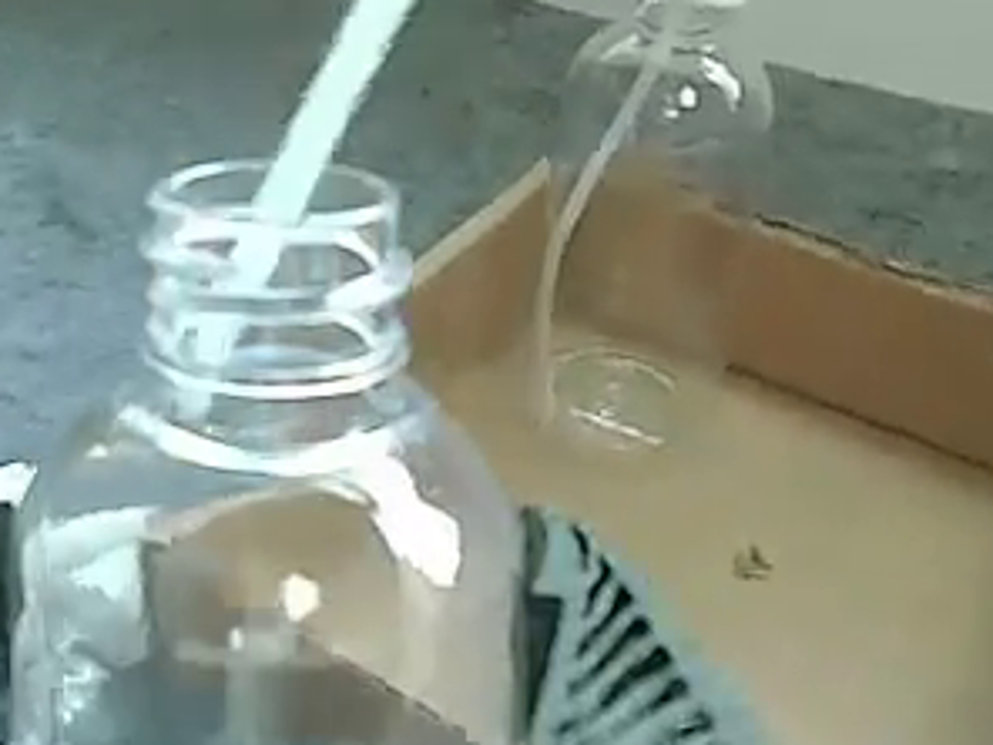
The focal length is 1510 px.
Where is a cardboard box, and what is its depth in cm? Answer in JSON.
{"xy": [937, 525], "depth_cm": 31.5}
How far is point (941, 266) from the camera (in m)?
0.393
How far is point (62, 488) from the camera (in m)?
0.114
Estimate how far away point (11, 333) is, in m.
0.368
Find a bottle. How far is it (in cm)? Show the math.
Pixel: (662, 98)
Edges: (567, 75), (768, 113)
Size in the image = sqrt((768 - 567)**2 + (113 - 75)**2) = 205 px
Physical size ~ 3.9 cm
Distance from the camera = focal length * physical size / size in the image = 1510 * 3.9 / 205 = 28.7 cm
